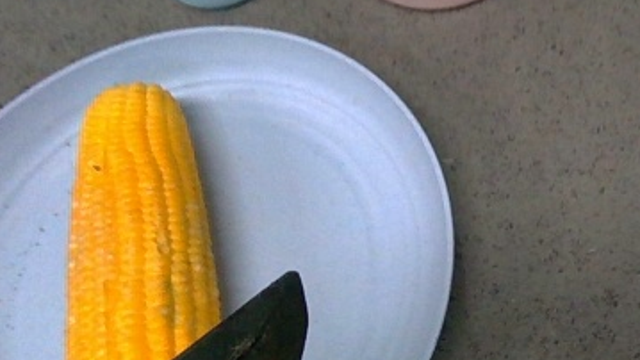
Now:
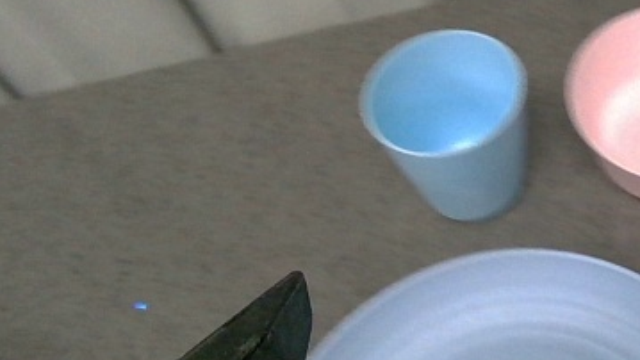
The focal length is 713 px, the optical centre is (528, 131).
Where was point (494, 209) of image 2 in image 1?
out of view
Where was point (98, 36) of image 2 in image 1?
out of view
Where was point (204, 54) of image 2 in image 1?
out of view
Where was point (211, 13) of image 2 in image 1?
out of view
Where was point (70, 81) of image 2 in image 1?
out of view
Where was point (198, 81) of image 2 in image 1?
out of view
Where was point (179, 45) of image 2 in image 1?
out of view
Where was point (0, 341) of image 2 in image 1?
out of view
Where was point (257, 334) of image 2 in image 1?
on the gripper
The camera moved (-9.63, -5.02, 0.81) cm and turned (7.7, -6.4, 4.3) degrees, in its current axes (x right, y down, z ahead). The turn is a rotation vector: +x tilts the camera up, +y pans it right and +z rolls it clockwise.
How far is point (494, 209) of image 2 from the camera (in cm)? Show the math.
In image 1: out of view, so can't triangulate
Estimated depth ≈ 37.5 cm
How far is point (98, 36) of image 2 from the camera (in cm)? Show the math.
In image 1: out of view, so can't triangulate
Estimated depth ≈ 45.9 cm
